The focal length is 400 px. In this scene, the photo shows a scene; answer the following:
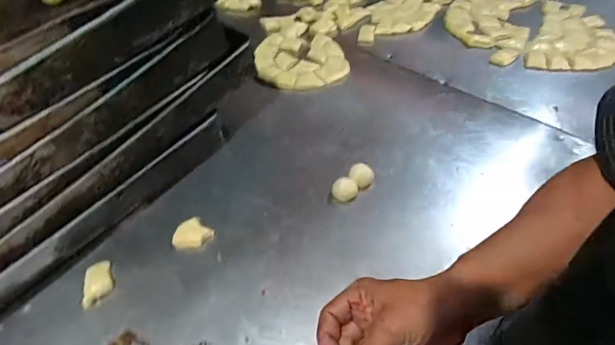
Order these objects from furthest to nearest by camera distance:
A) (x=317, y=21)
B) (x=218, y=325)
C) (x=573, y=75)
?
(x=317, y=21) > (x=573, y=75) > (x=218, y=325)

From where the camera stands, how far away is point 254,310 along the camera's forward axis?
1.632ft

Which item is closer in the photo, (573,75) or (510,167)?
(510,167)

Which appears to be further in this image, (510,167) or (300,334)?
(510,167)

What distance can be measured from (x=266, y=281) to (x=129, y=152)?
0.26m

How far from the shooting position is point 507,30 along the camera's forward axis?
32.00 inches

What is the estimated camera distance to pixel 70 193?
1.608 feet

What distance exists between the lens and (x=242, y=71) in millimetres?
645

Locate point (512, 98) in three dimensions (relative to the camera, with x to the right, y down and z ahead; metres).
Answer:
(0.356, -0.129, 0.709)

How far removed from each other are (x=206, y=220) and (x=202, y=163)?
101mm

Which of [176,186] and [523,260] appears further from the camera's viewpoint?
[176,186]

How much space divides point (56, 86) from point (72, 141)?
6.9 cm

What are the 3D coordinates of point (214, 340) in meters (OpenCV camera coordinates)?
(-0.109, 0.196, 0.476)

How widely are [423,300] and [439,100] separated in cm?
48.1

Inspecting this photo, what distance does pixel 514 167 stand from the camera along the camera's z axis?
0.62 m

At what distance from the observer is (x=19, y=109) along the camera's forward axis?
0.40 meters

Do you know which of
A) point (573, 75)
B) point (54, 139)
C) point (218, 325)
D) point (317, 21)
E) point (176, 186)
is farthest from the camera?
point (317, 21)

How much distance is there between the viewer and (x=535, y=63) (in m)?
0.76

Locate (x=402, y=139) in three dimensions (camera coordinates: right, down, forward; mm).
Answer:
(155, -55, 666)

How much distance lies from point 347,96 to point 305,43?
0.653 ft

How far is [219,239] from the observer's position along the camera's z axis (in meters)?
0.56

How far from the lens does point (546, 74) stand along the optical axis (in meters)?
0.74

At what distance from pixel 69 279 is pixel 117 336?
11.5 centimetres
